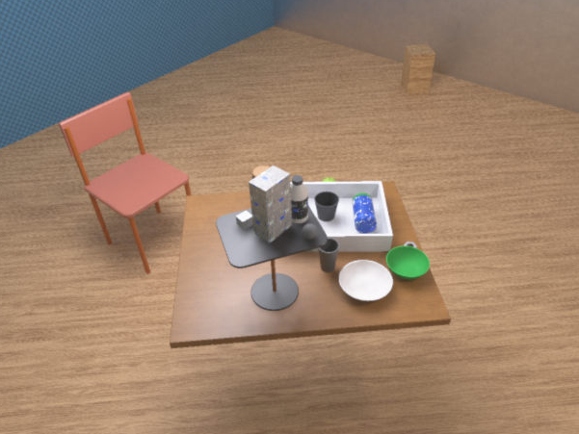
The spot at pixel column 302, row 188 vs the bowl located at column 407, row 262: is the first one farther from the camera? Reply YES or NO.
NO
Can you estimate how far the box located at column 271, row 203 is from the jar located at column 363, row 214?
Roughly 0.55 m in a straight line.
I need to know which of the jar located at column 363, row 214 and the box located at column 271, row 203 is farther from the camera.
The jar is farther.
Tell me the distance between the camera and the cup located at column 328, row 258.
About 1.54 m.
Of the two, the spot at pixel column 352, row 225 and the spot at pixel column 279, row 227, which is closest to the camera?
The spot at pixel column 279, row 227 is in front.
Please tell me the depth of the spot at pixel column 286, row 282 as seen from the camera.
Maybe 1.56 m.
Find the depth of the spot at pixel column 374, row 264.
The camera is 1.58 m from the spot at pixel column 374, row 264.
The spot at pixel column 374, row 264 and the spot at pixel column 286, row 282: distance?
Around 0.29 m.
